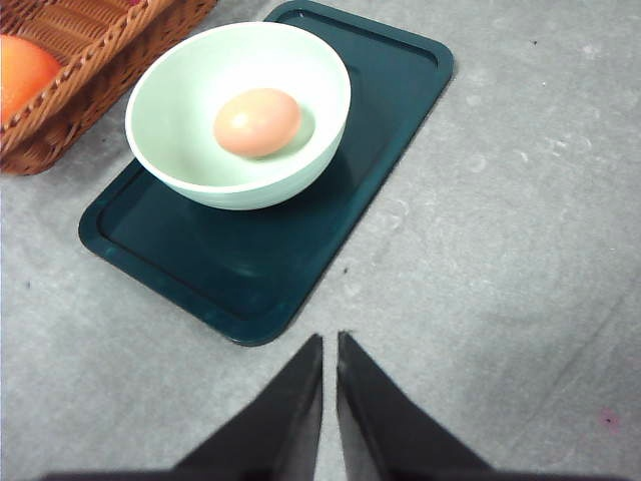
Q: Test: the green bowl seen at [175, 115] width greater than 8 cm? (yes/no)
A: Yes
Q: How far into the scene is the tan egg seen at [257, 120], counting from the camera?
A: ~28.7 cm
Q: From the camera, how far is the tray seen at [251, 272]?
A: ~28.2 cm
